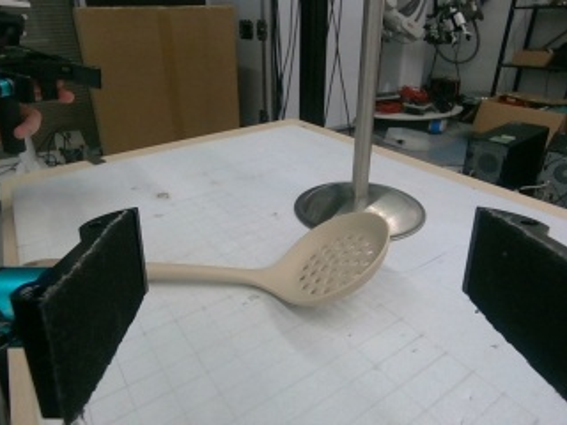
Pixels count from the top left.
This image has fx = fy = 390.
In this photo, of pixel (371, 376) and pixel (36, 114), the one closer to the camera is pixel (371, 376).
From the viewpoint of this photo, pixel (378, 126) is 301 centimeters away.
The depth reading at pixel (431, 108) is 293 centimeters.
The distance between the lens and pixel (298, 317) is 30 centimeters.
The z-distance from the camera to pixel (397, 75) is 308 centimeters.
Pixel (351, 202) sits 44 centimeters from the camera.
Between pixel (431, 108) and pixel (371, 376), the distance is 300 centimeters.
